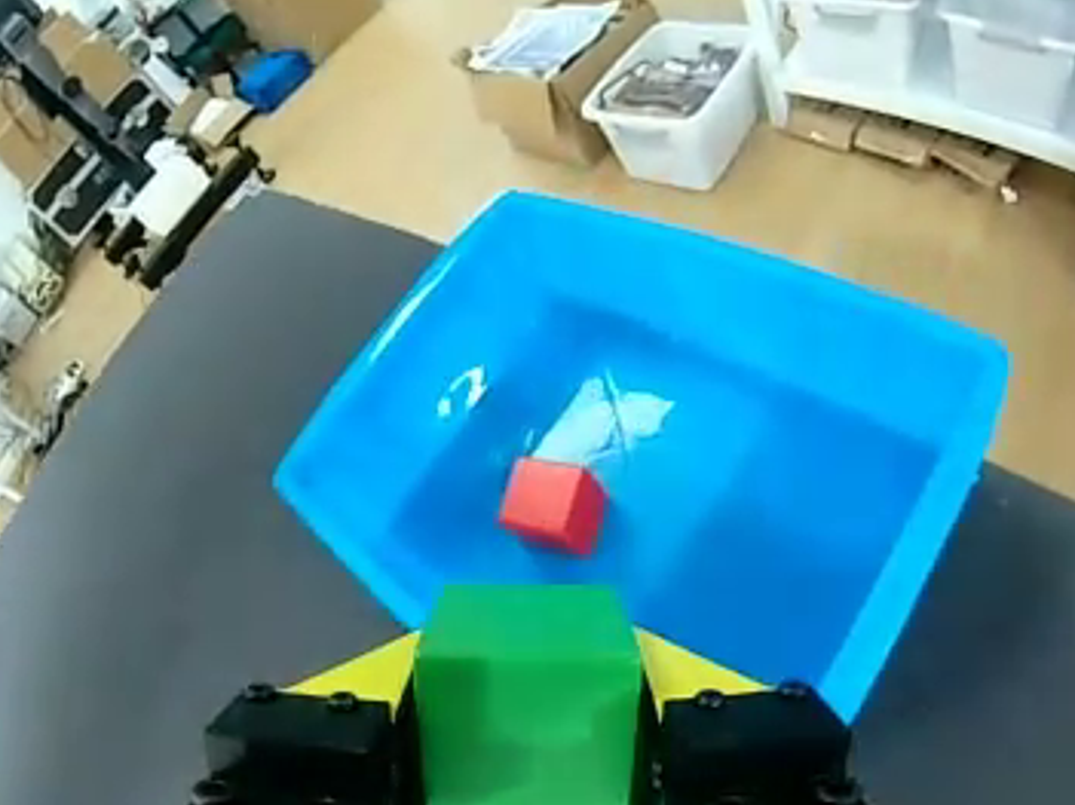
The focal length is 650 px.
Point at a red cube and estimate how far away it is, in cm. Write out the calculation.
Position in the image: (552, 503)
Endpoints: (508, 491), (602, 517)
Apparent size = √((602 - 508)² + (517 - 491)²) = 98 px
Real size ≈ 3.8 cm
Depth = focal length × real size / apparent size = 650 × 3.8 / 98 = 25.2 cm
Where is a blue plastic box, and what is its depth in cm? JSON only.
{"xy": [785, 423], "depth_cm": 25.0}
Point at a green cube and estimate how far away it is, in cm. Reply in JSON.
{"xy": [525, 671], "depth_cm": 9.3}
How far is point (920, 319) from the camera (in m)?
0.177
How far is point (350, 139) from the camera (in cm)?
208.1
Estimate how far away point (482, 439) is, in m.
0.307
